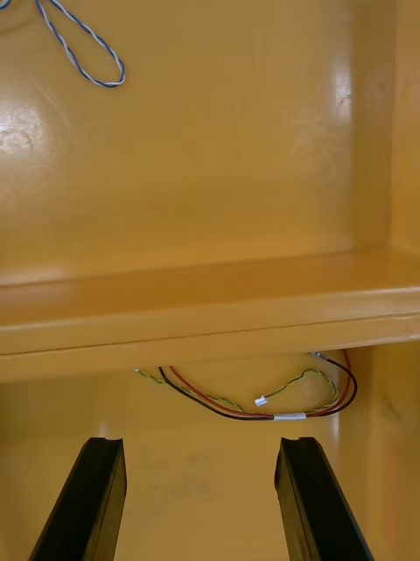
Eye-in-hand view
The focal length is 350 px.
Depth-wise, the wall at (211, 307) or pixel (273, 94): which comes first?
the wall at (211, 307)
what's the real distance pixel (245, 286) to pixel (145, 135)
4.2 in
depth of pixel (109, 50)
7.5 in
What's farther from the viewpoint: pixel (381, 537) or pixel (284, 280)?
pixel (381, 537)
